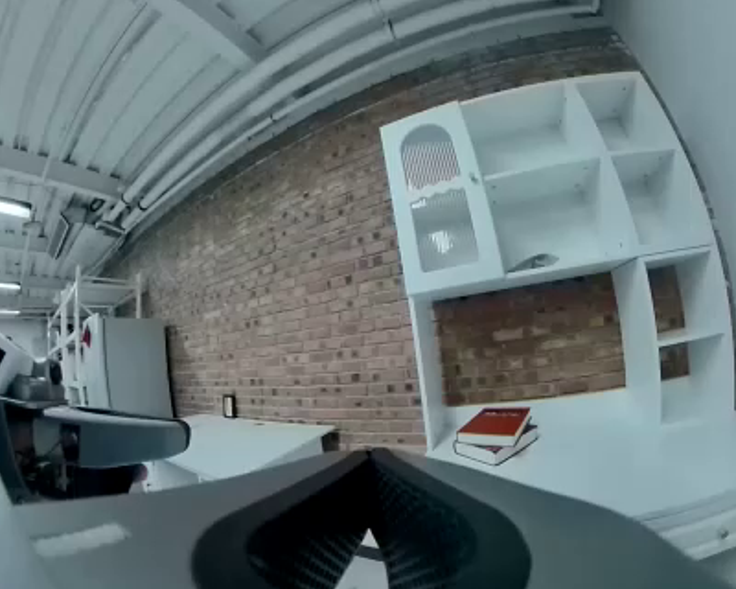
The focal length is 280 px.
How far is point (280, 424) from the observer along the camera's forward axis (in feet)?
4.534

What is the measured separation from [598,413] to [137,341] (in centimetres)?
275.1

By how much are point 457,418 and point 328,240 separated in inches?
40.19

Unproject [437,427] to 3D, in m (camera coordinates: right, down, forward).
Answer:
(0.239, 0.460, 0.882)

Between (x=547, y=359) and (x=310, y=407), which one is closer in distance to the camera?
(x=547, y=359)

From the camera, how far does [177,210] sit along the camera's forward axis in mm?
2202

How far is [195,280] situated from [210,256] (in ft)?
0.792

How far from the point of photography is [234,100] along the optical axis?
133.4 cm

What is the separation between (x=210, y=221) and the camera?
1.915 metres

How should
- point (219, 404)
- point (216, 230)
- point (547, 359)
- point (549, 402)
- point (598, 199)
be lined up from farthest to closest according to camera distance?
point (216, 230)
point (219, 404)
point (547, 359)
point (549, 402)
point (598, 199)

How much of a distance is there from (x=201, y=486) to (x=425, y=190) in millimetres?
927

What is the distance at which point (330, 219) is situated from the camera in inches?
55.66

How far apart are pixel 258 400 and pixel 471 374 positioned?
121.1cm

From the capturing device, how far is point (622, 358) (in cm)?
79.4

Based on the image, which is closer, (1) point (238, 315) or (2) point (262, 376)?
(2) point (262, 376)

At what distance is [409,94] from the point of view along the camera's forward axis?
4.243 feet

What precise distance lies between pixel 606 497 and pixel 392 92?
180.3 centimetres

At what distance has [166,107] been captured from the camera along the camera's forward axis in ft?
5.168

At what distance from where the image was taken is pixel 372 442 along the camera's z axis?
1.187 metres

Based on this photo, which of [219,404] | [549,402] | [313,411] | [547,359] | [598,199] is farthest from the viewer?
[219,404]

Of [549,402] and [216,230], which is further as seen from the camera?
[216,230]

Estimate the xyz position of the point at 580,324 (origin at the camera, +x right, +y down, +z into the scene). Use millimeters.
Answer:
(790, 101, 882)

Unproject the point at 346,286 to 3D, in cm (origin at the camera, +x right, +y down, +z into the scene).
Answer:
(-10.1, -4.0, 133.1)
